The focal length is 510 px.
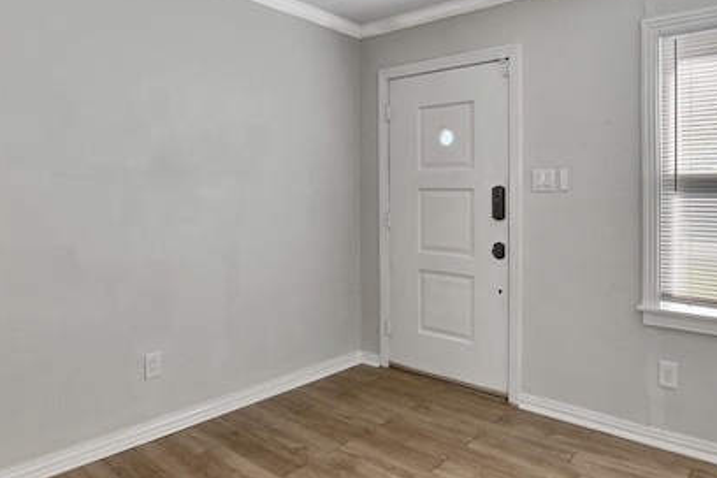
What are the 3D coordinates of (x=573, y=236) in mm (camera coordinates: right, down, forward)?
(1210, -19, 2803)

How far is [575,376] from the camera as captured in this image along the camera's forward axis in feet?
9.34

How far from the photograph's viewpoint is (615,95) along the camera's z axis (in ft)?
8.49

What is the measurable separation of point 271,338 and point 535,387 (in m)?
1.64

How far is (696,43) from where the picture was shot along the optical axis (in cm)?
235

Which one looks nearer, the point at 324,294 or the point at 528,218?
the point at 528,218

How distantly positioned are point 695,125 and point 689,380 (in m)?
1.25

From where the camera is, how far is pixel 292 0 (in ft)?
10.6

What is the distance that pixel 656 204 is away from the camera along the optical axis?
249cm

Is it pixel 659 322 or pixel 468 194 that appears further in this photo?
pixel 468 194

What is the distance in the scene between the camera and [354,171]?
12.5 ft

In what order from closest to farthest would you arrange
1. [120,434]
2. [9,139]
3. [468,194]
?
[9,139] < [120,434] < [468,194]

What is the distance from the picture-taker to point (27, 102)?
7.55 ft

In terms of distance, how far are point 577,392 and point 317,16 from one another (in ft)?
9.39

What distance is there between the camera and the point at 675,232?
98.0 inches

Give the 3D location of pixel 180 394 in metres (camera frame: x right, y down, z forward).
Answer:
(-0.96, 0.83, 2.91)

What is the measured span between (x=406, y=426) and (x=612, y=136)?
1.92m

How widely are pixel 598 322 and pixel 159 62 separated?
272cm

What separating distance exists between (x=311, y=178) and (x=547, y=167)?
1548mm

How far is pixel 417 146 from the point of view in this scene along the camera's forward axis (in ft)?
11.5

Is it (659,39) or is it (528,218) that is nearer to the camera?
(659,39)

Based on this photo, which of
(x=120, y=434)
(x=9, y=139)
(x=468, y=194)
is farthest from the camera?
(x=468, y=194)

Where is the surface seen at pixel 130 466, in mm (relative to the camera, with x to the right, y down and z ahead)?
(-1054, 1055, 2544)
